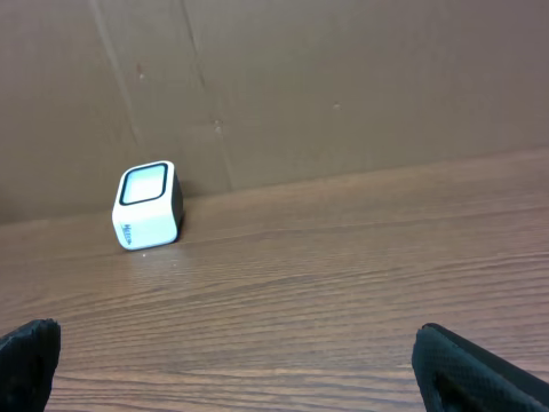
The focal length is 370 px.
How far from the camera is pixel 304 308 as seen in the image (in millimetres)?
362

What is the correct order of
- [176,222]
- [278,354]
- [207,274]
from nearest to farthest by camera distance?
1. [278,354]
2. [207,274]
3. [176,222]

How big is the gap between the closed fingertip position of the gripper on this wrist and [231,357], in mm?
251

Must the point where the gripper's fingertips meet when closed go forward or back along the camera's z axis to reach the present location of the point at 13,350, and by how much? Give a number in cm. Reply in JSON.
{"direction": "back", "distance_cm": 2.3}

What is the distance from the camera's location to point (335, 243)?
17.75 inches

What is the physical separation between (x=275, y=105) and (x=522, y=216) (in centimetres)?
35.0

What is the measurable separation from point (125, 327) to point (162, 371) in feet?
0.281

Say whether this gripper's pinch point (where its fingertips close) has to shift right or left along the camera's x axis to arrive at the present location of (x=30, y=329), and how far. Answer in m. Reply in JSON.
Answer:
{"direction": "left", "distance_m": 0.046}

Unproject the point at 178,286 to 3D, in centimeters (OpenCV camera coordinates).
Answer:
(-11.3, 9.5, 43.0)

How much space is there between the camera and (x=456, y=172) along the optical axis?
1.823 feet

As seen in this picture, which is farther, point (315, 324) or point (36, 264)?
point (36, 264)

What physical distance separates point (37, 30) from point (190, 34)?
0.844 feet

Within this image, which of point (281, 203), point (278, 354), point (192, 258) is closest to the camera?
point (278, 354)

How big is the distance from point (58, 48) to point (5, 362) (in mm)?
647

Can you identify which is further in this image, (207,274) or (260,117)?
(260,117)

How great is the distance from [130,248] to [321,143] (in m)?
0.335

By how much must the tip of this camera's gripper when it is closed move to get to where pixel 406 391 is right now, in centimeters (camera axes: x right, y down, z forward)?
(10.2, 9.7, 17.7)

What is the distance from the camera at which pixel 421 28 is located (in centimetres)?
51.3

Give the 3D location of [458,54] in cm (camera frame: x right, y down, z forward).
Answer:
(24.7, -20.6, 52.5)

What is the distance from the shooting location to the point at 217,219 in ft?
1.867

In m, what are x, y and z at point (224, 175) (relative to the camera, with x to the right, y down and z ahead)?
(-0.088, -0.053, 0.644)

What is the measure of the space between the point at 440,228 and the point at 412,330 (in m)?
0.163

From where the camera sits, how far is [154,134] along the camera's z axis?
0.621 m

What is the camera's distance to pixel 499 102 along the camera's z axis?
21.69 inches

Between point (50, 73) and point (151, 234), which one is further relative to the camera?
point (50, 73)

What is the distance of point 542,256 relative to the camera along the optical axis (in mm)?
371

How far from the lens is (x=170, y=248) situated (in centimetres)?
51.2
